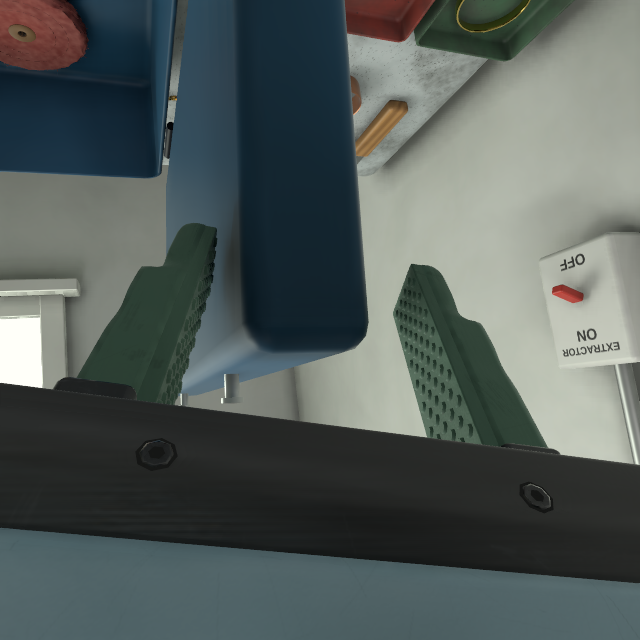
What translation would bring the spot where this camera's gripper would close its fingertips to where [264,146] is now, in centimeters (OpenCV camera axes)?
(-1.2, -3.1, -2.4)

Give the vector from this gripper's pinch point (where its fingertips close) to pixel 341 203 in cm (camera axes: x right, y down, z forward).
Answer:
(0.9, -1.7, -1.9)

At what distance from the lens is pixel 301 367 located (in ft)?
4.216

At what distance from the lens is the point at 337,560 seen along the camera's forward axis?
0.052m

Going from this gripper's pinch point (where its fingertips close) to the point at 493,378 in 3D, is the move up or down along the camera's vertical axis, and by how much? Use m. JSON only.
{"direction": "down", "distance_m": 0.028}

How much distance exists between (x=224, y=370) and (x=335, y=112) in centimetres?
9.9

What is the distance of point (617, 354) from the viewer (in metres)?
0.395

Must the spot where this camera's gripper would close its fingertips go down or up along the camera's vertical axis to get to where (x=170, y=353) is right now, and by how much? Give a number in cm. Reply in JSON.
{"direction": "down", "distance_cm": 2.1}

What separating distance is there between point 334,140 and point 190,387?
213 mm

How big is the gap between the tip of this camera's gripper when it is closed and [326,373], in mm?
978

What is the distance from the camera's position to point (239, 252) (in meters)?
0.128

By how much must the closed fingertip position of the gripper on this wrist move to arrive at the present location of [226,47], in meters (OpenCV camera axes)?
(-0.026, -0.070, -0.002)

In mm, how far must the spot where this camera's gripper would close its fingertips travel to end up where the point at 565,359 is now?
375

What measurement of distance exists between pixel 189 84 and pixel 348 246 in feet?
0.621

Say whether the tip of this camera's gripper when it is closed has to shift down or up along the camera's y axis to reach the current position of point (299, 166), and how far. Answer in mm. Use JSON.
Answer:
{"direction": "up", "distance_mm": 27}

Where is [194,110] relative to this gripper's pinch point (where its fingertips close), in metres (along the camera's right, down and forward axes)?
(-0.059, -0.089, 0.086)

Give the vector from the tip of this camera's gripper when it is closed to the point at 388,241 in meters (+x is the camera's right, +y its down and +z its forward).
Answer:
(0.120, -0.120, 0.668)

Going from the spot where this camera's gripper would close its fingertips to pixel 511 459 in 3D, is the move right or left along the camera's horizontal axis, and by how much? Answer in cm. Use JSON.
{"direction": "right", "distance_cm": 3.1}

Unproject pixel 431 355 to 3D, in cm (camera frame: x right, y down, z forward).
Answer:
(2.8, 0.9, 12.2)

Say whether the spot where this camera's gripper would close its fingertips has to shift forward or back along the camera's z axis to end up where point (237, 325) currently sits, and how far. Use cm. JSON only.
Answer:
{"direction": "back", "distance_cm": 2.2}
